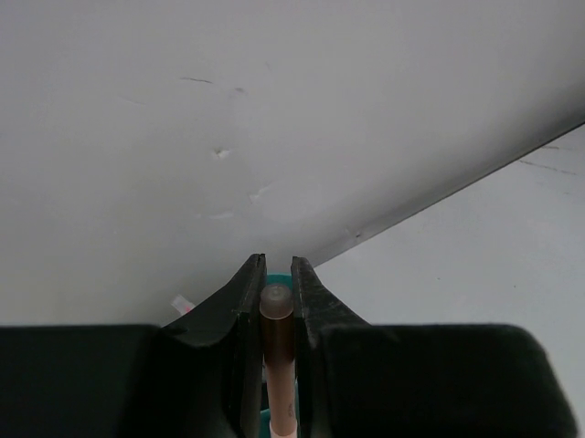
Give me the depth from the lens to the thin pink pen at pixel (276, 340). 12.1 cm
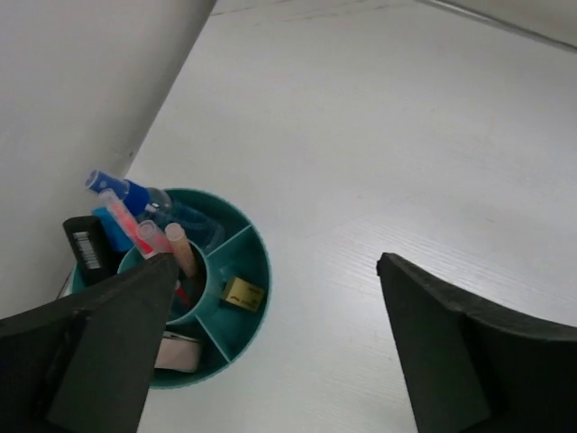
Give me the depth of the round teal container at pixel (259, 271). 31.3 cm
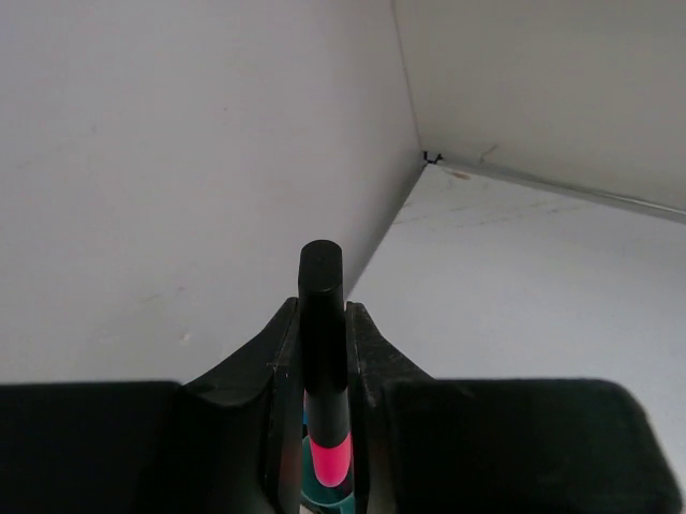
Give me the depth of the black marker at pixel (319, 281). 11.3 cm
